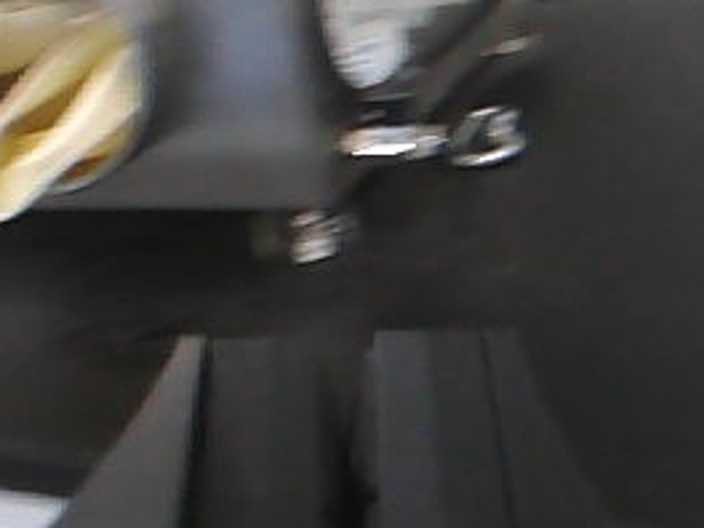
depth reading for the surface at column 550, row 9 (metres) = 1.00
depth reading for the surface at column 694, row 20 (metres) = 0.91
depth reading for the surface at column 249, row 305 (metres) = 0.64
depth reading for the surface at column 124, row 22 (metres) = 0.62
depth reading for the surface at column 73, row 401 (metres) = 0.59
